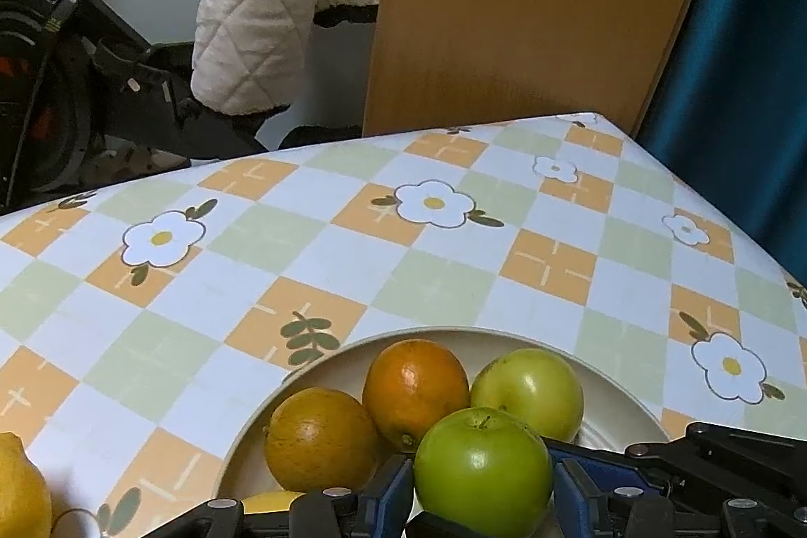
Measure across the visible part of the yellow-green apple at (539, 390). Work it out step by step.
Real size ≈ 4.3 cm
Edge pixels: (483, 368), (584, 408)
Size in the image = √((584 − 483)² + (408 − 368)²) = 109 px
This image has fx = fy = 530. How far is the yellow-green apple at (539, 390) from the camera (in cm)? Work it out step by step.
Depth = focal length × real size / size in the image = 530 × 4.3 / 109 = 20.9 cm
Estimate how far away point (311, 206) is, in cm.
31.6
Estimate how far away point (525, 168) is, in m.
0.399
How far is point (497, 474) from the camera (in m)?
0.140
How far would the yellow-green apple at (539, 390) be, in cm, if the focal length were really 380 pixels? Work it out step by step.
Depth = focal length × real size / size in the image = 380 × 4.3 / 109 = 15.0 cm
